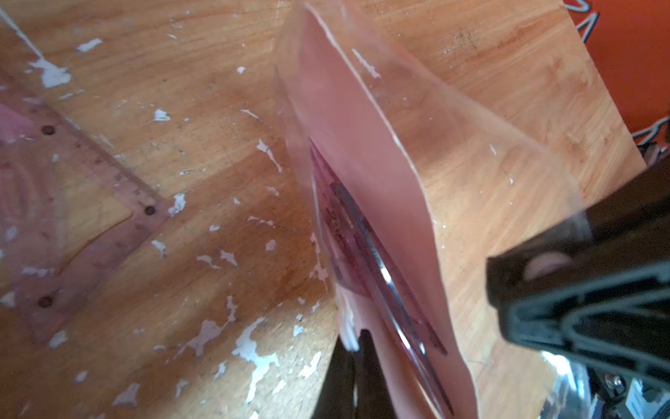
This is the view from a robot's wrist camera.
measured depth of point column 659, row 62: 36.2 cm.
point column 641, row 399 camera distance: 26.8 cm.
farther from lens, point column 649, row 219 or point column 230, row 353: Point column 230, row 353.
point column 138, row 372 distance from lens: 12.6 cm.
